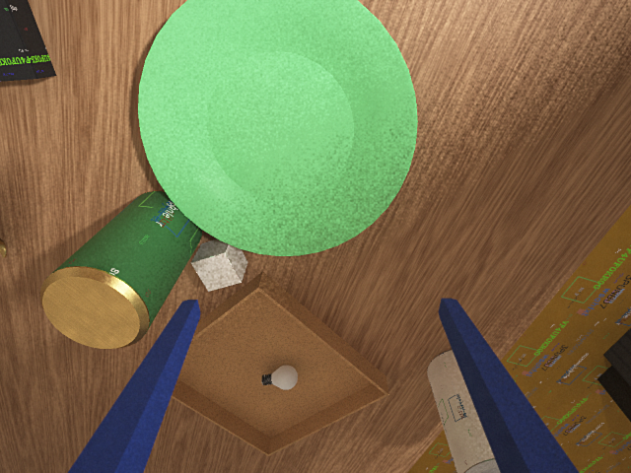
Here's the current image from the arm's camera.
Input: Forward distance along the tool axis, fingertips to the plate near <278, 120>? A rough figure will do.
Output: 20 cm
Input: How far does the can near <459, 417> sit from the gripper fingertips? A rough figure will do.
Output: 30 cm
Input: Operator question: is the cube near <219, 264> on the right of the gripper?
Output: no
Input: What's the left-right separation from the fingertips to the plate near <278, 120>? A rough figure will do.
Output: left by 3 cm
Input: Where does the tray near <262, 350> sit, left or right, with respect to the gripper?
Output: left
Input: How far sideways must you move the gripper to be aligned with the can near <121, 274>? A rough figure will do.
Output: left by 12 cm
